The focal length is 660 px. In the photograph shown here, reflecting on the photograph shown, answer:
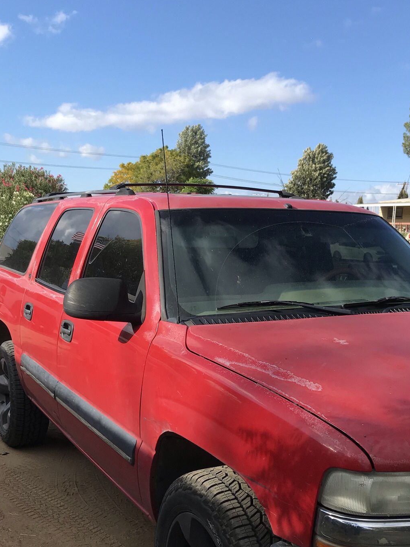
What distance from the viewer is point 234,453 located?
6.92ft

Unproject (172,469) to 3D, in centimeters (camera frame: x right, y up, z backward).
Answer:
(-13, -82, -272)

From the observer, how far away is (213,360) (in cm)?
237

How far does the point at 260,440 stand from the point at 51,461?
335 cm

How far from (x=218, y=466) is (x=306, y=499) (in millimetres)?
607

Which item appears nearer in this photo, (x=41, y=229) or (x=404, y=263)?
(x=404, y=263)

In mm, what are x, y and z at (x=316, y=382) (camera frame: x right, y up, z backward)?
(352, -344, -2049)

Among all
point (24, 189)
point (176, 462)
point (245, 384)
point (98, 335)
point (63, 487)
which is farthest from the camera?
point (24, 189)

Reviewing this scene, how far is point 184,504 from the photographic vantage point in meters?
2.32

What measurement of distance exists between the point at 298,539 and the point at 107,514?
2.46 m

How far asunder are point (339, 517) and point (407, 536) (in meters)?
0.18

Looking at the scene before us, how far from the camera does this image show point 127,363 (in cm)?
297

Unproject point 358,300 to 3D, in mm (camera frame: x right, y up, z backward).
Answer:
(742, -129, -3153)

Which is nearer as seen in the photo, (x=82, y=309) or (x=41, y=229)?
(x=82, y=309)

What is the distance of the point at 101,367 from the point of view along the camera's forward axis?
10.7ft

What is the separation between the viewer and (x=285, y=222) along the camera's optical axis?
11.3 ft

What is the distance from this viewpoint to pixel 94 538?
3691 mm

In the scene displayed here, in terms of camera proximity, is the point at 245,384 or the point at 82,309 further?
the point at 82,309

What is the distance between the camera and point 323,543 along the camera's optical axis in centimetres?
177

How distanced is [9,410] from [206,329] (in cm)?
306

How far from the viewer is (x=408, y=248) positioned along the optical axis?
12.2 ft

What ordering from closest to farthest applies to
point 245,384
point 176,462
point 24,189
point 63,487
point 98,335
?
point 245,384 < point 176,462 < point 98,335 < point 63,487 < point 24,189

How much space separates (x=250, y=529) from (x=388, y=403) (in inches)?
23.2
